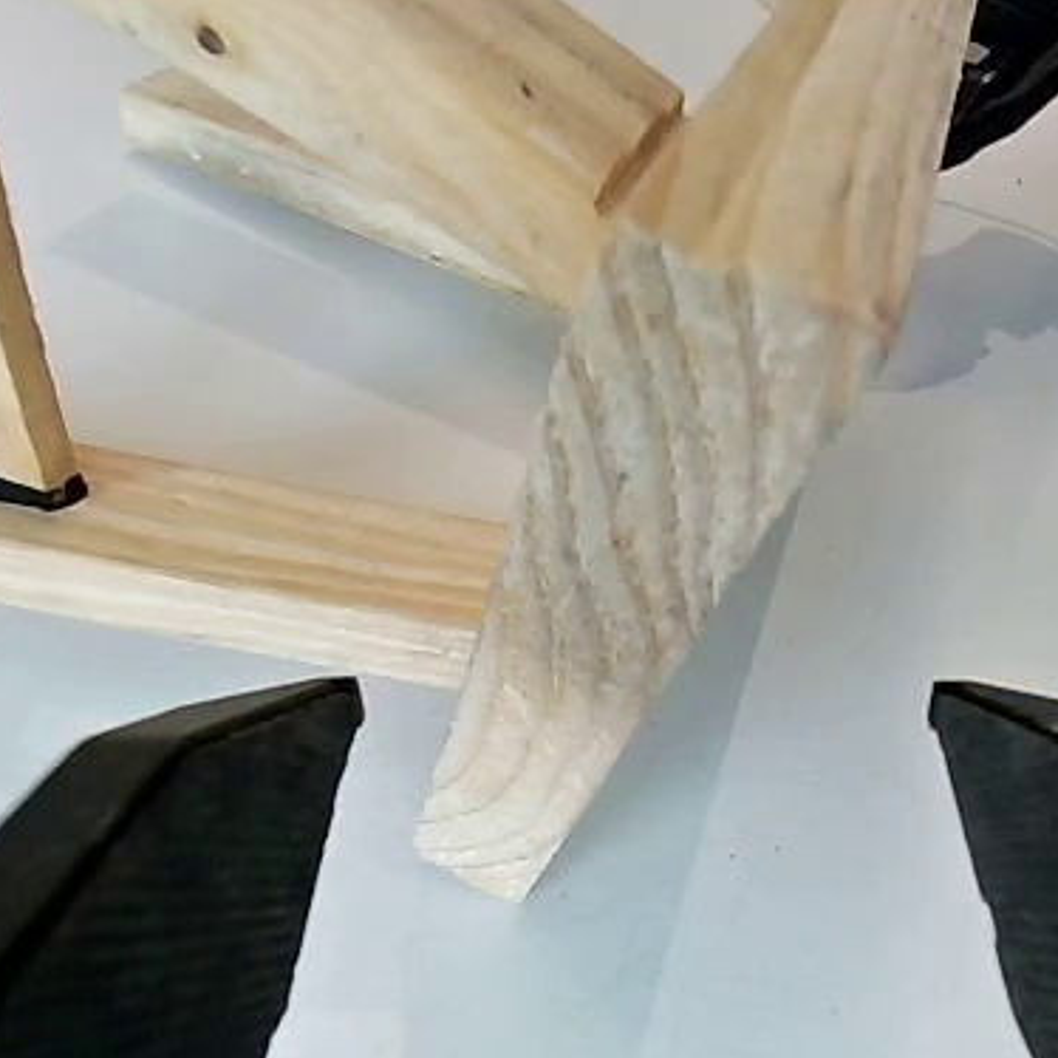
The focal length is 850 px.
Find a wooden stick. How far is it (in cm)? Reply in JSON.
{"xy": [751, 287], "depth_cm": 7.7}
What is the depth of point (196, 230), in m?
0.28
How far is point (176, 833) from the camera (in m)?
0.07
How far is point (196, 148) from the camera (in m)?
0.30
